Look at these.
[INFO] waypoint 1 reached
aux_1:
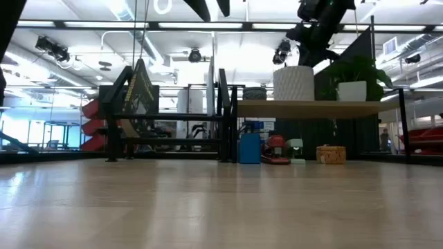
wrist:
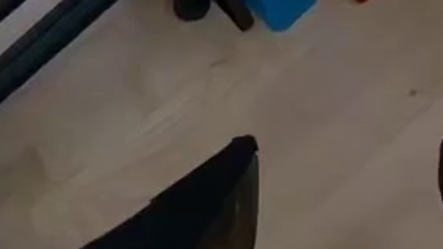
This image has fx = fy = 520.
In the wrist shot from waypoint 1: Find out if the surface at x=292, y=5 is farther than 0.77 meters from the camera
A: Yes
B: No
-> B
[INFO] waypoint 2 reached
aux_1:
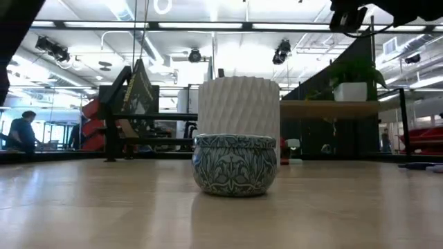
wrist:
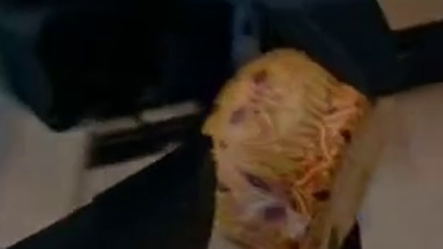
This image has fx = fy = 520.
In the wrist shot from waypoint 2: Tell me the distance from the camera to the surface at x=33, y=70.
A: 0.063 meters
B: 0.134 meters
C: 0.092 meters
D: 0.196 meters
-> D
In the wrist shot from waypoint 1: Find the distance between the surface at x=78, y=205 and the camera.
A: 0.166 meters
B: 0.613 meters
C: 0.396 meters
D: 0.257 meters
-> C
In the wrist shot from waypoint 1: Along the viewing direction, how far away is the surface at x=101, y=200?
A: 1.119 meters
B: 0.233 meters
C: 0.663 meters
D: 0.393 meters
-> D
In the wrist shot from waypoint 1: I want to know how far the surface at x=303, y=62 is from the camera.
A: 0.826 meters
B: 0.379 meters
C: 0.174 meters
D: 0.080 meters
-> B
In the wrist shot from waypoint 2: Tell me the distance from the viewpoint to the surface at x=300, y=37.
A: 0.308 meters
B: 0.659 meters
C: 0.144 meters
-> C
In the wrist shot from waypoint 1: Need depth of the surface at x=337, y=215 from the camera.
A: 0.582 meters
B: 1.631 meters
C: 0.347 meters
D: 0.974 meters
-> C
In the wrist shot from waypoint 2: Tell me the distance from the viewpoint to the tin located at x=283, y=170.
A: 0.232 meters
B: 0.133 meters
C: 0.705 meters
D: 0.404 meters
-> B
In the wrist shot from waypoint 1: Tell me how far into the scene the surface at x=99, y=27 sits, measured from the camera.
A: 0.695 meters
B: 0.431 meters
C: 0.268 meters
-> B
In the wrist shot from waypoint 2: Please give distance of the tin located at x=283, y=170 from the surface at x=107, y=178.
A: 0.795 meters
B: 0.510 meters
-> B
